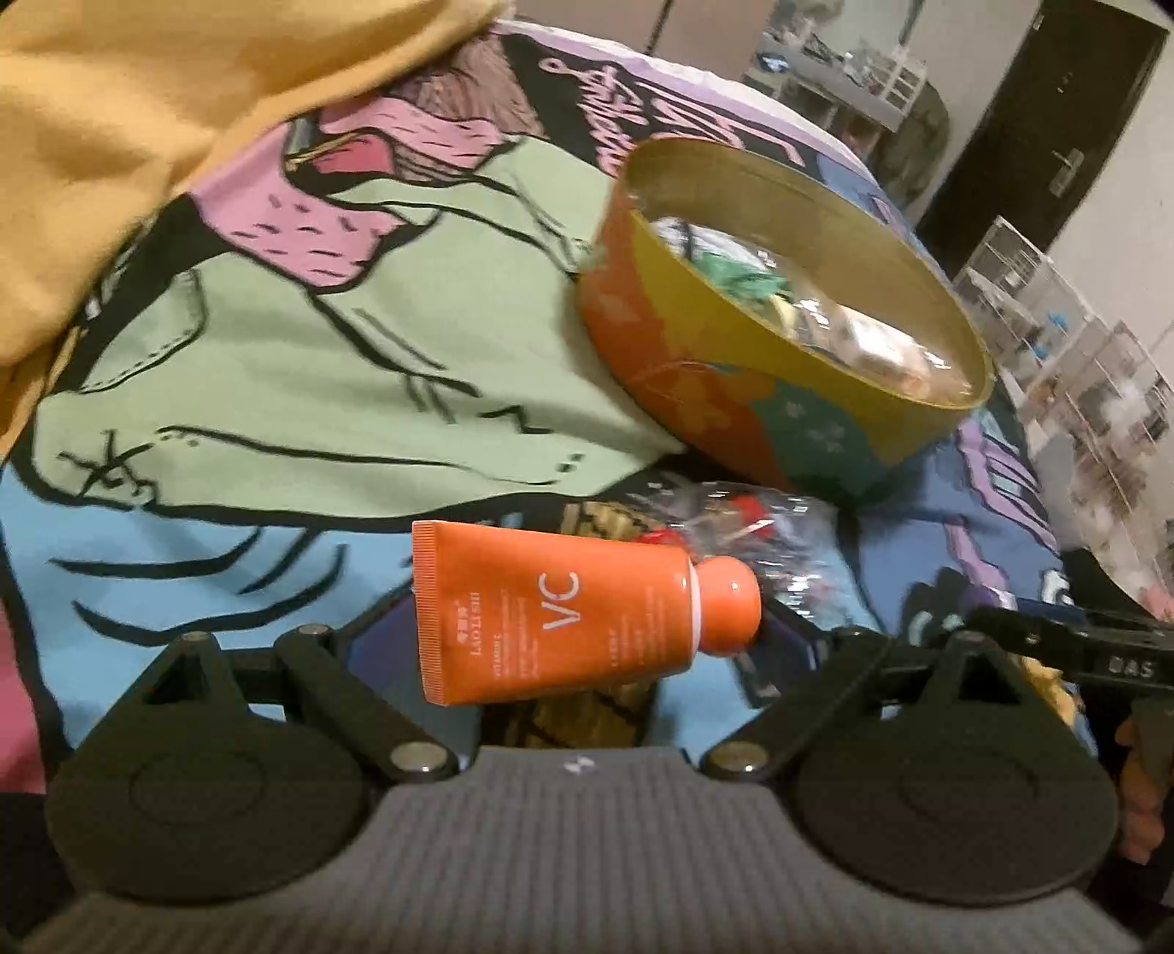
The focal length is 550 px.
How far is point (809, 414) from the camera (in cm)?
22.7
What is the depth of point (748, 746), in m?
0.062
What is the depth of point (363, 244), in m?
0.278
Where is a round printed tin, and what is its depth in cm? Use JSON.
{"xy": [660, 353], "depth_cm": 25.4}
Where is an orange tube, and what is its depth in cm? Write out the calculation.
Location: (558, 624)
Edge pixels: (584, 537), (590, 688)
Span in pixels = sqrt((590 - 584)^2 + (688 - 537)^2) = 151 px
Real span ≈ 3.5 cm
Distance from the camera = focal length * real span / span in pixels = 550 * 3.5 / 151 = 12.7 cm
